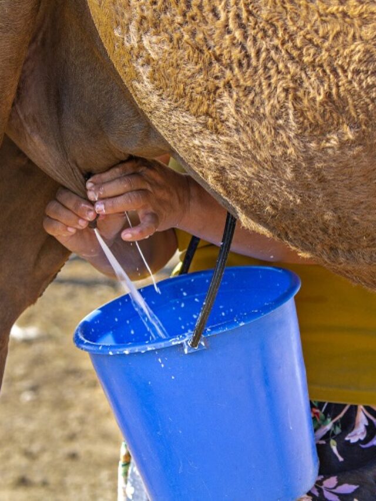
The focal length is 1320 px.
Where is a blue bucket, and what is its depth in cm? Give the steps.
Position in the image: (210, 388)
Opposite edges: (150, 286), (275, 499)
Size in the image = √((275 − 150)² + (499 − 286)²) = 247 px
Physical size ≈ 30.8 cm
Distance = focal length × physical size / size in the image = 1320 × 30.8 / 247 = 164.6 cm
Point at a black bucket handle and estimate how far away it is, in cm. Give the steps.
Position in the image: (214, 276)
Opposite edges: (193, 347), (228, 212)
Size in the image = √((228 − 193)² + (347 − 212)²) = 139 px
Physical size ≈ 16.6 cm
Distance = focal length × physical size / size in the image = 1320 × 16.6 / 139 = 157.6 cm
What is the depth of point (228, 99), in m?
1.31
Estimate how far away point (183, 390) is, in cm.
160.8
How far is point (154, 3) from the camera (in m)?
1.32
